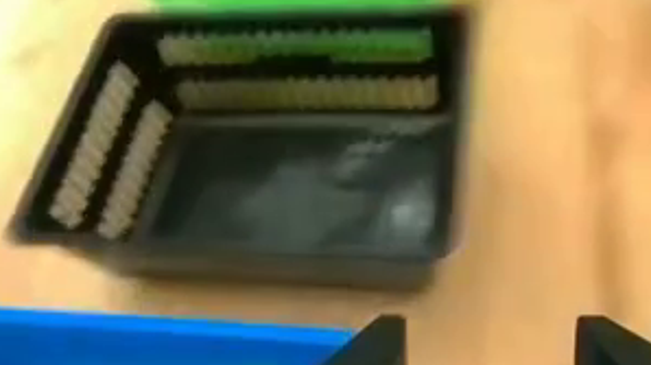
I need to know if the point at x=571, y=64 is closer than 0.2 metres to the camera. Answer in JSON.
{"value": false}
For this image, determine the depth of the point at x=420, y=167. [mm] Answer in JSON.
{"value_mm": 306}
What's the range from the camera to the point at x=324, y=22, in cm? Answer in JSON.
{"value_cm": 29.6}
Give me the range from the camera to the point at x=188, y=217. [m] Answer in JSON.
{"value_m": 0.319}
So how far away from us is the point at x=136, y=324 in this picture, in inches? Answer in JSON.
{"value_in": 8.6}
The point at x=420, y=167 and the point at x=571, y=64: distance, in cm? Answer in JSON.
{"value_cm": 8.9}
